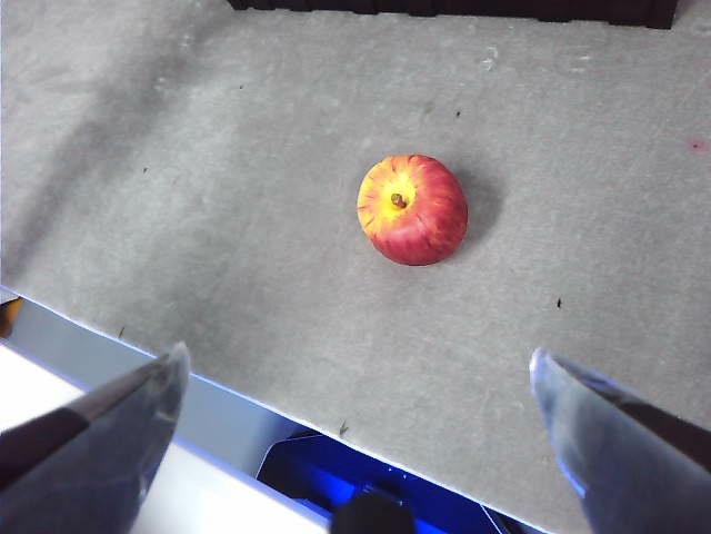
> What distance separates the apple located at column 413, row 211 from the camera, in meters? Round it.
0.30 m
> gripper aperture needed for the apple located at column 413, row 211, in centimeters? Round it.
7 cm
